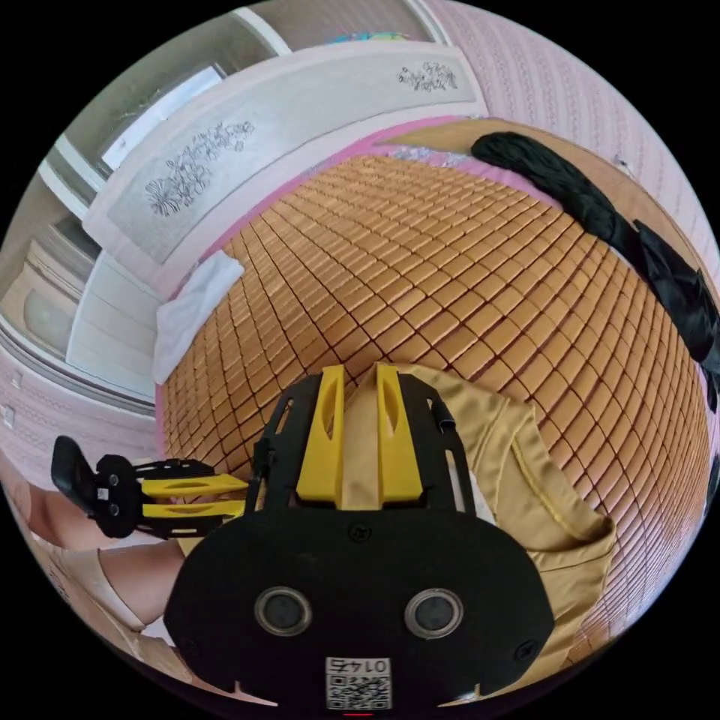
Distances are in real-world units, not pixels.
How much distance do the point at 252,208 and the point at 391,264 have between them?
24.72 inches

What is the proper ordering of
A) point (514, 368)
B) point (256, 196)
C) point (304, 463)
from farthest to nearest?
point (256, 196) > point (514, 368) > point (304, 463)

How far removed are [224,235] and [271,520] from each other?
2.629 feet

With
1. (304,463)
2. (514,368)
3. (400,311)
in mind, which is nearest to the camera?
(304,463)

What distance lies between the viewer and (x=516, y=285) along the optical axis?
7.24 inches

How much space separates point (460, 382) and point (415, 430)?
4.46 inches

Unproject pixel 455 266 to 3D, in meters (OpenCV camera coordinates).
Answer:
(0.115, -0.119, 0.218)

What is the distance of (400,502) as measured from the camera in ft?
0.187

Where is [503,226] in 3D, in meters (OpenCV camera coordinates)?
(0.208, -0.202, 0.219)

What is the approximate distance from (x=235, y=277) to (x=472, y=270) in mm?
449

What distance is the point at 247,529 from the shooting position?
4.1 centimetres

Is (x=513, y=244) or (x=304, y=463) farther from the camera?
(x=513, y=244)

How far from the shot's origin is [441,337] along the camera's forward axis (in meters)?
0.195

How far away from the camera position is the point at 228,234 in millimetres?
533

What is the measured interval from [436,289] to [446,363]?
9.0cm

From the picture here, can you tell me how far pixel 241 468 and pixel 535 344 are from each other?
13.74 inches

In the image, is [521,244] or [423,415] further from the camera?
[521,244]

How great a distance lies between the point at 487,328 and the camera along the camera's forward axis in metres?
0.181

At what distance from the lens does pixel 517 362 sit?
0.160 meters

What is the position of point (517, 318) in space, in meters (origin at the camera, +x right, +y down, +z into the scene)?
(0.158, -0.048, 0.172)

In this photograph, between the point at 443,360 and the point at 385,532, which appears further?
the point at 443,360

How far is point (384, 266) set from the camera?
0.254 m

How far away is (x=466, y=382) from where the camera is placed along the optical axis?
16.8cm
